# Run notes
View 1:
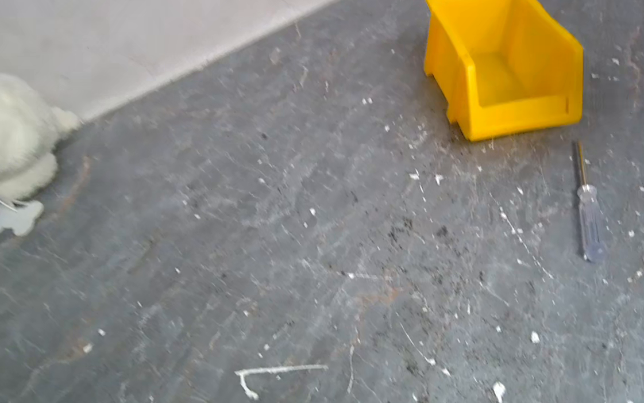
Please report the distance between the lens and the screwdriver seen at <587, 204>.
It's about 36.0 centimetres away.
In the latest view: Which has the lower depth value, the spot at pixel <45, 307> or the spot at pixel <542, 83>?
The spot at pixel <45, 307> is closer to the camera.
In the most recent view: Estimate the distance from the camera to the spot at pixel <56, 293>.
Roughly 35.9 centimetres.
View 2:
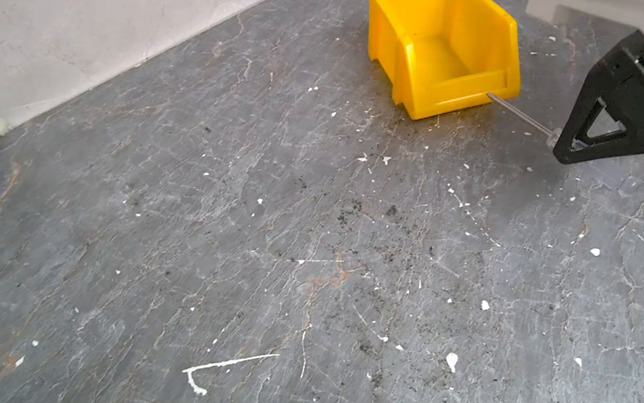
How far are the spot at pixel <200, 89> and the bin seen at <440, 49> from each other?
Looks like 30.9 centimetres.
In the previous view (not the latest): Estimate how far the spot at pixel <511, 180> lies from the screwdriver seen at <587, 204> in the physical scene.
The distance is about 7.4 centimetres.
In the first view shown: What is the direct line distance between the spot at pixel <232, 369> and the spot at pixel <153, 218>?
Somewhere around 18.3 centimetres.
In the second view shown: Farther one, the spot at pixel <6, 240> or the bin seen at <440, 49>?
It's the bin seen at <440, 49>.
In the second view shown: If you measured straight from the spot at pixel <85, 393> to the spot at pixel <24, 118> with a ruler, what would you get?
About 36.1 centimetres apart.
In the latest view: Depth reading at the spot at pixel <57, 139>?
Depth: 46.8 centimetres.
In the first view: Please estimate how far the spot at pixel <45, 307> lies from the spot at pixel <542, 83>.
Somewhere around 54.3 centimetres.
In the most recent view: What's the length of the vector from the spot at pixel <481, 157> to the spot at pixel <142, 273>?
Around 34.0 centimetres.
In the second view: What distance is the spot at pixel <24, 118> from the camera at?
It's 49.8 centimetres away.
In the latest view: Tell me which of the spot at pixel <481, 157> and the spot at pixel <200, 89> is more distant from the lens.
The spot at pixel <200, 89> is deeper.
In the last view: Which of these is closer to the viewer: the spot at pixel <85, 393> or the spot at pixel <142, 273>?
The spot at pixel <85, 393> is the nearer one.
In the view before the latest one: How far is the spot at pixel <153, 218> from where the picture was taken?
40.5 centimetres or so.
